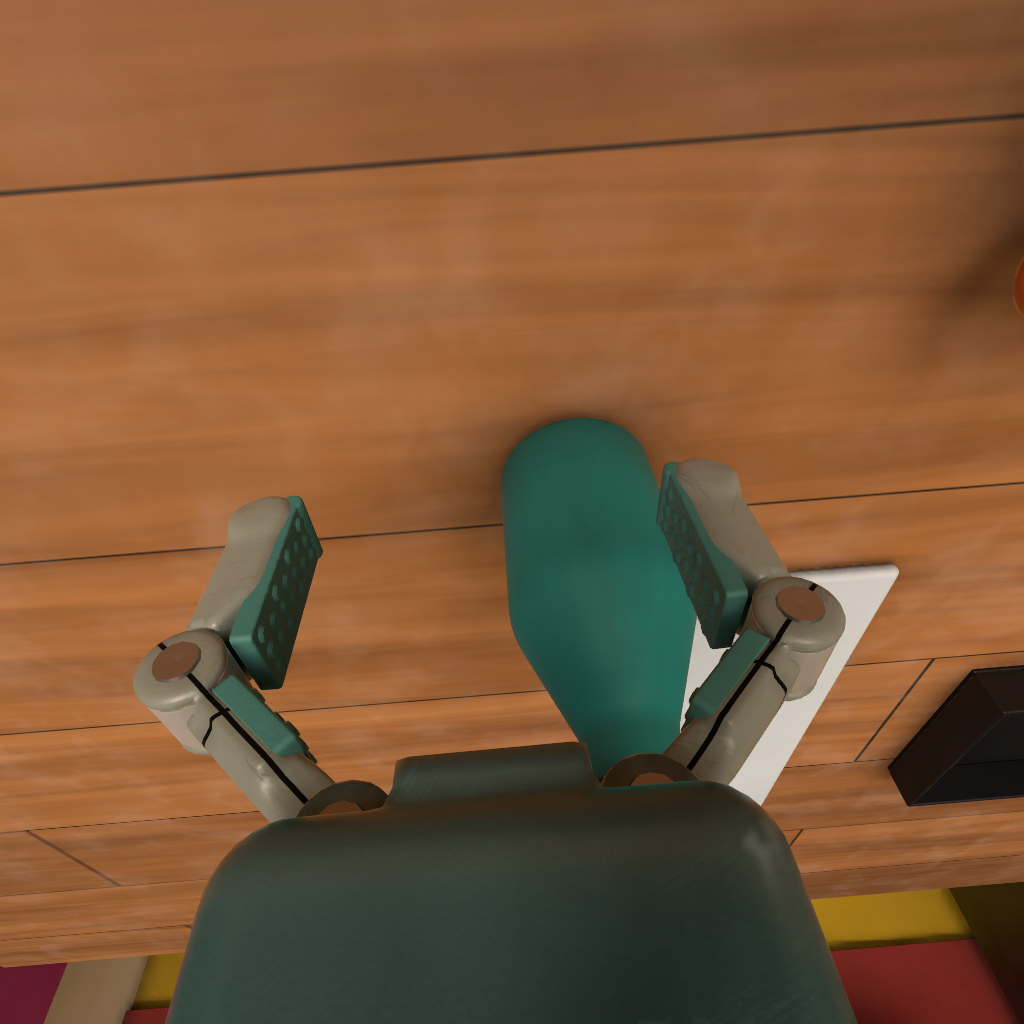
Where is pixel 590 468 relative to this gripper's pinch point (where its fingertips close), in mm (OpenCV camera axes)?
(31, -13, 74)

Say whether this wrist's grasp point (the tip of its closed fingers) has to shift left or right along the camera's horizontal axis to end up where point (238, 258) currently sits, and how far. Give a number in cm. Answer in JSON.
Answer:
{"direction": "left", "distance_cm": 7.6}

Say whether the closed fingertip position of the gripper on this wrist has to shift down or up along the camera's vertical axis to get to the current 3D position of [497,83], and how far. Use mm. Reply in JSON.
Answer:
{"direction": "up", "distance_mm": 108}

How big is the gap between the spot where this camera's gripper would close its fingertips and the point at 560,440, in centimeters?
9.4

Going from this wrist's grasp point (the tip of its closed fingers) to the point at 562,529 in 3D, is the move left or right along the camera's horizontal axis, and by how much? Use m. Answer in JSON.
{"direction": "right", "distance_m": 0.021}

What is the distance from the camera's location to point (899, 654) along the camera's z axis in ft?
1.14

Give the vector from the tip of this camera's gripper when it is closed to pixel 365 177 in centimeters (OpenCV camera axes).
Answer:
(-3.5, -9.1, 4.3)

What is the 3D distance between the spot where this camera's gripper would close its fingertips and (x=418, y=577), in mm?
164

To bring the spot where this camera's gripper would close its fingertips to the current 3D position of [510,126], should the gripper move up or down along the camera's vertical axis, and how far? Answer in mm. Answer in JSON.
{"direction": "up", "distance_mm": 101}

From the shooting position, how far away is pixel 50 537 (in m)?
0.25

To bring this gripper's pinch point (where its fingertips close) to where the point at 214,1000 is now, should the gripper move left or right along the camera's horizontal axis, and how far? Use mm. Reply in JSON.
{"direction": "left", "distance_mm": 18}

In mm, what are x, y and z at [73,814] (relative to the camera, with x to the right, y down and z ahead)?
(-321, 221, 430)

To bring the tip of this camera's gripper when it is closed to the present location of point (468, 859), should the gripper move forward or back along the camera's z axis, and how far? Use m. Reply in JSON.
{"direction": "back", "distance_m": 0.067}

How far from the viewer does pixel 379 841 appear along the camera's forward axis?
55mm

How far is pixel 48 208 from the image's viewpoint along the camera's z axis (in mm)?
163

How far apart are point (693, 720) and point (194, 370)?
19.4cm

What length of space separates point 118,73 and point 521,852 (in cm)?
19.3

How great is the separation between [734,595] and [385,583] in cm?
21.1

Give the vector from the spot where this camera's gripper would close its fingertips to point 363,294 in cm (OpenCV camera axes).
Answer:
(-4.1, -6.7, 6.5)

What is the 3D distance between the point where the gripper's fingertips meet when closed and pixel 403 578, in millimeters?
166
